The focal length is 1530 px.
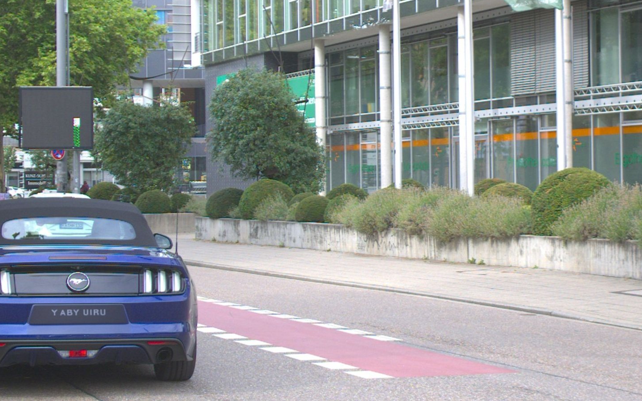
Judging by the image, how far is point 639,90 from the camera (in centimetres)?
3738

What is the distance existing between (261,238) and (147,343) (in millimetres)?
27501

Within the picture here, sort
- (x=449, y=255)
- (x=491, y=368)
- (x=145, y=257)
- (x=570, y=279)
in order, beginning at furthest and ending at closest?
(x=449, y=255), (x=570, y=279), (x=491, y=368), (x=145, y=257)

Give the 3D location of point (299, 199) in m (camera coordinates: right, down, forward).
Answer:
(-0.52, -0.03, 37.37)

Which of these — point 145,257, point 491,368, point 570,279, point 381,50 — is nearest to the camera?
point 145,257

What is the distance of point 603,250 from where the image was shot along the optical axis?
2297cm

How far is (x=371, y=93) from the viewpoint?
54.6 meters

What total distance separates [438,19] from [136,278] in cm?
3795

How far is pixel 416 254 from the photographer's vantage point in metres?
29.2

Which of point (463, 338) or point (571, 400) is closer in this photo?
point (571, 400)

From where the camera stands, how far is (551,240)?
80.1ft

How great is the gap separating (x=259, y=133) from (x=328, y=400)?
90.7ft

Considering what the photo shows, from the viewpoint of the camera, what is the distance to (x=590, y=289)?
69.7 ft

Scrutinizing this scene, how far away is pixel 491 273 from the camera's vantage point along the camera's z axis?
25035 millimetres

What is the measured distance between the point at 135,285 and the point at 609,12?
3190cm

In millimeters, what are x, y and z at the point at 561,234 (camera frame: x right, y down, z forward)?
(3817, 541, 24147)

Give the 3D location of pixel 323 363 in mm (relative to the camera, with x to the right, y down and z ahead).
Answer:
(19, 1408, 13320)

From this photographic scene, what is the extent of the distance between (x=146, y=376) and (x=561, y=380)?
3384 millimetres

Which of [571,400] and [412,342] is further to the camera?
[412,342]

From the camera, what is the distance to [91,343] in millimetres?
10145

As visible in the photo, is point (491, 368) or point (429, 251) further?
point (429, 251)

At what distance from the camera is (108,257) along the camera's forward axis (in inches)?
419

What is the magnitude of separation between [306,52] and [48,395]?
48.6 meters
